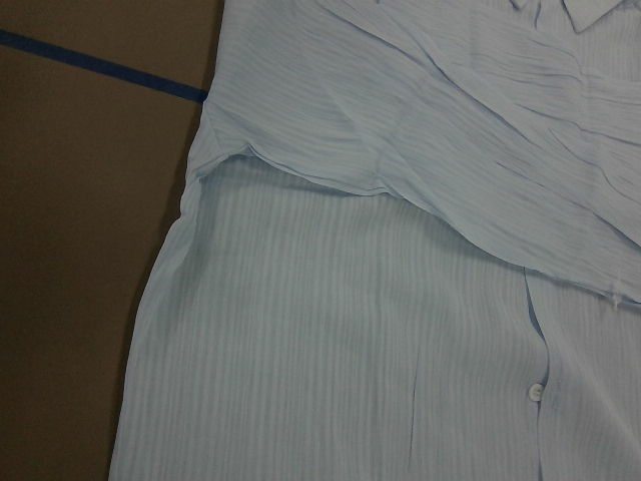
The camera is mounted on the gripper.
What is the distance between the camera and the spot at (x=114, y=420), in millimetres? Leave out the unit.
253
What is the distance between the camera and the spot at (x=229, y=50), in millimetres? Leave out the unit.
312
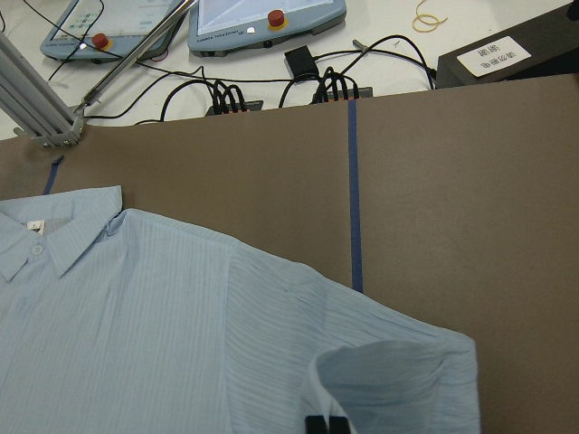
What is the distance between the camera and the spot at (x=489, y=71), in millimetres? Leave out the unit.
552
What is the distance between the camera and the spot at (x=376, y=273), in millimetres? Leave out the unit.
404
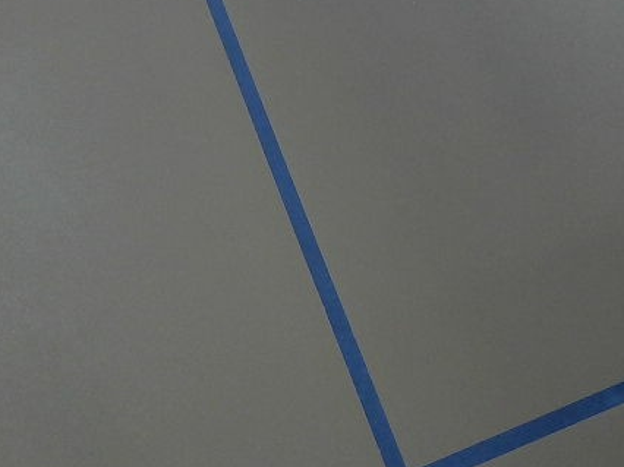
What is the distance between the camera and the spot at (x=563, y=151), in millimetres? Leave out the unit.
384
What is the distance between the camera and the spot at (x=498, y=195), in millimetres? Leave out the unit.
386
